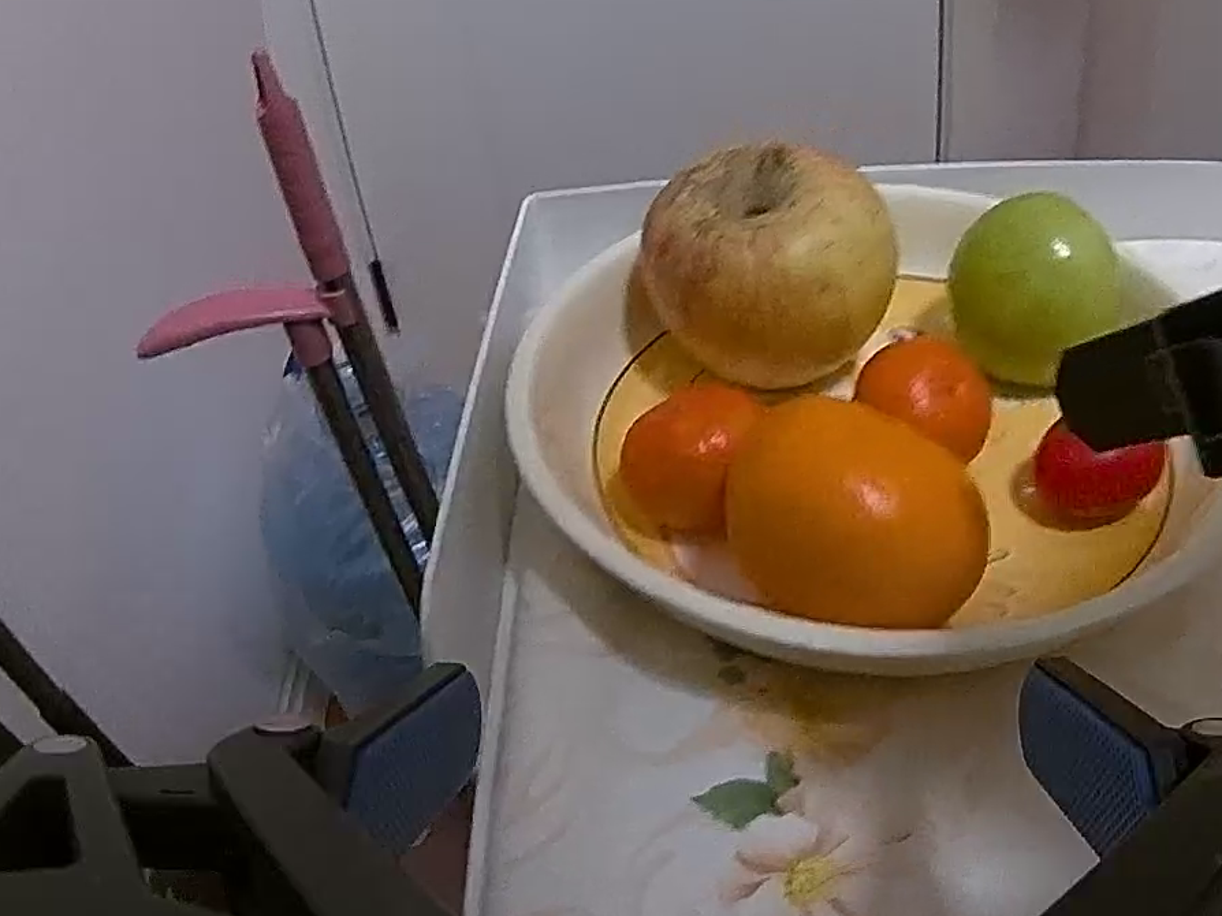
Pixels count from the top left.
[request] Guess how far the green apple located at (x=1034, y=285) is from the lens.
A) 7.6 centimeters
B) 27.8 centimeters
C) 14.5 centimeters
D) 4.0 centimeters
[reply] B
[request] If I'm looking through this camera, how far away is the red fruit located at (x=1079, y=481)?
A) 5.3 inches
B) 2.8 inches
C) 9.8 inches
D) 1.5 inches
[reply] C
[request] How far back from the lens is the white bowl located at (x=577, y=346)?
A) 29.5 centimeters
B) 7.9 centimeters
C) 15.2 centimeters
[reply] A
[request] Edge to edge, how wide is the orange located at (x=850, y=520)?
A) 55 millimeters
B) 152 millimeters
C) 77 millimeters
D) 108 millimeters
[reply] A
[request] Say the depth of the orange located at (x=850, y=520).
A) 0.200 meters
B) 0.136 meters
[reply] A
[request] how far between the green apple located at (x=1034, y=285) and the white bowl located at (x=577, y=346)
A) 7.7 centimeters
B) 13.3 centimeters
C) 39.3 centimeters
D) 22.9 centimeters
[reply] B
